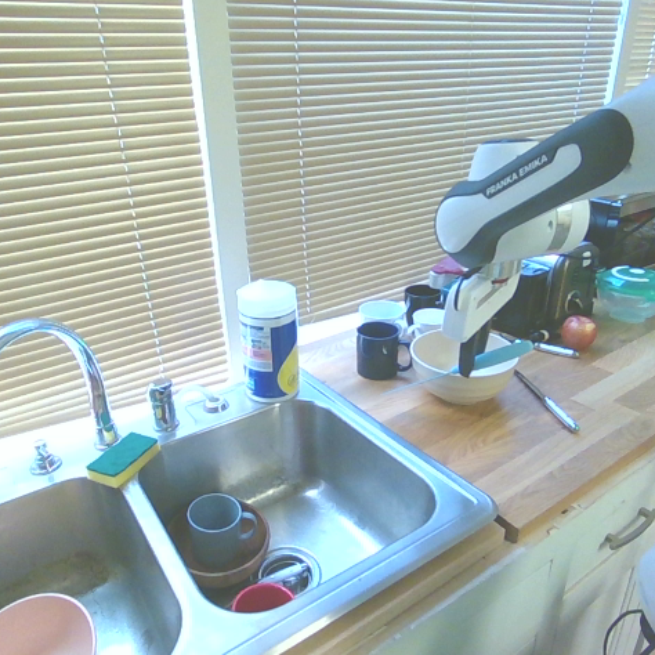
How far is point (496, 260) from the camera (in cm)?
62.8
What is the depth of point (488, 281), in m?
0.751
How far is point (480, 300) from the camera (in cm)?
75.3
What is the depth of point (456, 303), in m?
0.719
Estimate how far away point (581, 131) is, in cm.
46.7
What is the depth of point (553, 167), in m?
0.495
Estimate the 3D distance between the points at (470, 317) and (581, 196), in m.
0.262
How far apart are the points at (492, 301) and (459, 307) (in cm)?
9.8
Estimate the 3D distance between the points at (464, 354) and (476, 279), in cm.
13.6
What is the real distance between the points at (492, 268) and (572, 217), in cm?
13.6
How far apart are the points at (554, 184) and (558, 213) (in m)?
0.130
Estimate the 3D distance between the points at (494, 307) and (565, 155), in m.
0.347
